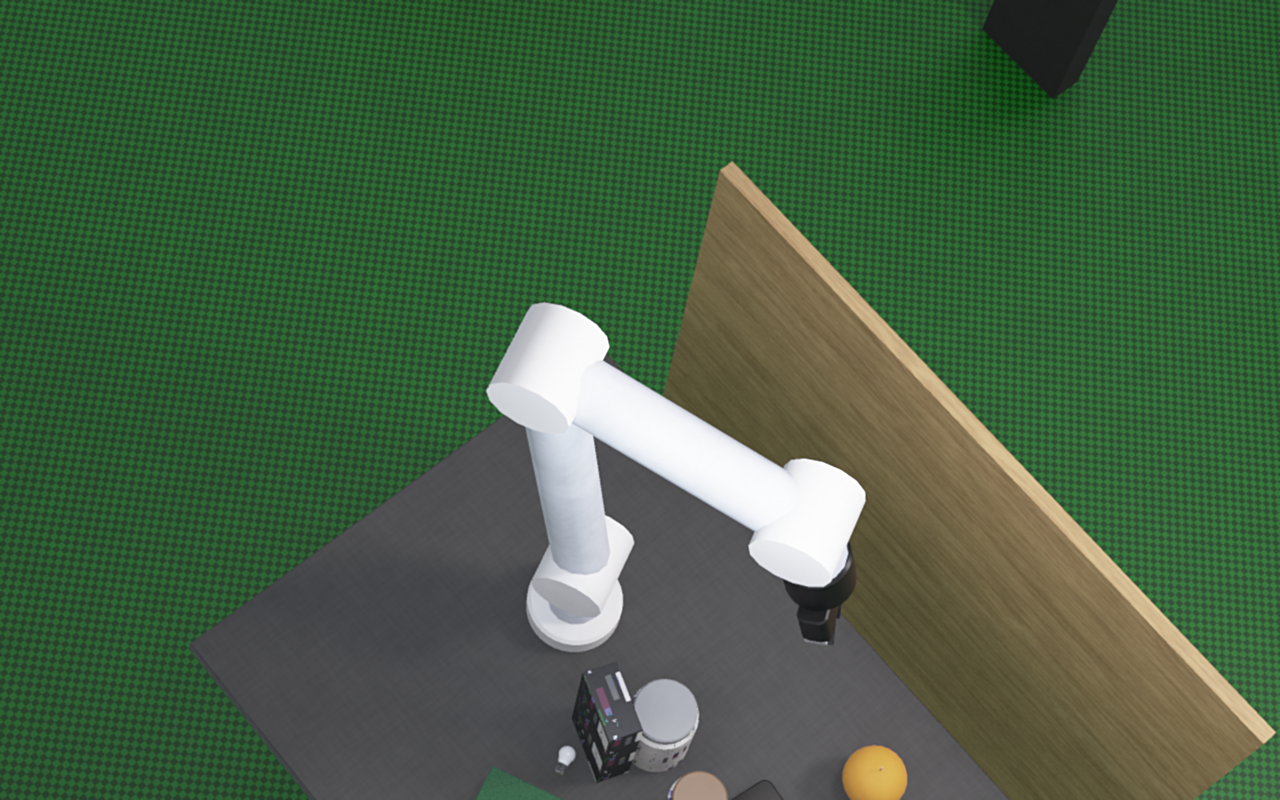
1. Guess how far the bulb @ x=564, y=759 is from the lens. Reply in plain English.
It's about 2.65 m away.
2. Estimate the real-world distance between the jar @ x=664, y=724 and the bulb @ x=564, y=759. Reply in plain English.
Around 0.15 m.
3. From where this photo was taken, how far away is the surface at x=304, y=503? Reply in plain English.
Somewhere near 3.66 m.
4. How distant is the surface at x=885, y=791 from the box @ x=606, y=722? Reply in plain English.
Estimated: 0.35 m.
